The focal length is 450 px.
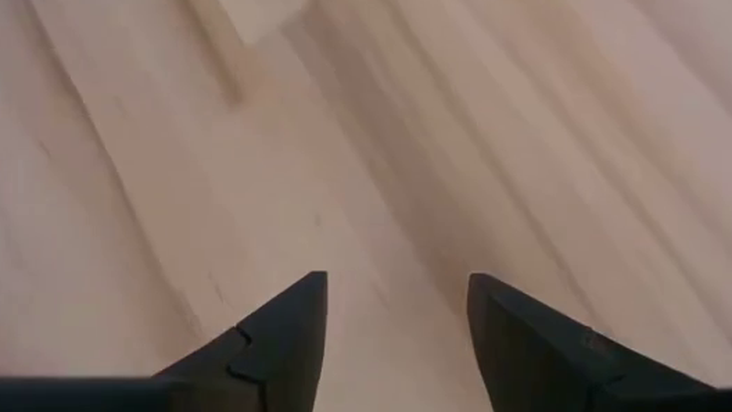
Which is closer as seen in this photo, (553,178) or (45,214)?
(553,178)

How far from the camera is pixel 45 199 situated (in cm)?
24.1

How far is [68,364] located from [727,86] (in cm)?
33.7

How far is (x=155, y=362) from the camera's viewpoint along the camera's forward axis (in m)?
0.218

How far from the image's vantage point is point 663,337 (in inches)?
7.22

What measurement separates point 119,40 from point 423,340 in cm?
22.6

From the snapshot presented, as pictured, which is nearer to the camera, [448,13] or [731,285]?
[731,285]

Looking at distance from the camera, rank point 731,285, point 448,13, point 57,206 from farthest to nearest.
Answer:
1. point 57,206
2. point 448,13
3. point 731,285

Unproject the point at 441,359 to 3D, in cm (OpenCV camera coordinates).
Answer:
(3.3, 6.8, 19.6)

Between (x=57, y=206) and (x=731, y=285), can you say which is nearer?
(x=731, y=285)

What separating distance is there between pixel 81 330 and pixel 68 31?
0.167 m

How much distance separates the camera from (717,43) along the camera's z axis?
0.642 ft

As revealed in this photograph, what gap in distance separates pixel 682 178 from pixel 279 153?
0.182 metres

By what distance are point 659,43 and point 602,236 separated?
0.091 meters

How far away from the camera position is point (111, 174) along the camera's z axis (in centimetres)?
23.6

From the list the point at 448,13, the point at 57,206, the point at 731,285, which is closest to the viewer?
the point at 731,285

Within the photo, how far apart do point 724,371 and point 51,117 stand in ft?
1.136

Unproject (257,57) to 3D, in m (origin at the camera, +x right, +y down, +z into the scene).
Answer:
(-0.056, -0.076, 0.231)

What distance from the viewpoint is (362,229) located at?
0.210m

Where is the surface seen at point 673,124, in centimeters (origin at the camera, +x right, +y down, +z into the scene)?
(13.4, -3.6, 19.4)

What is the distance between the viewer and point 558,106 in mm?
203

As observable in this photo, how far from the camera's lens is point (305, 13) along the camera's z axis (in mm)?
230

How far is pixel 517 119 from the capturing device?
0.205 metres
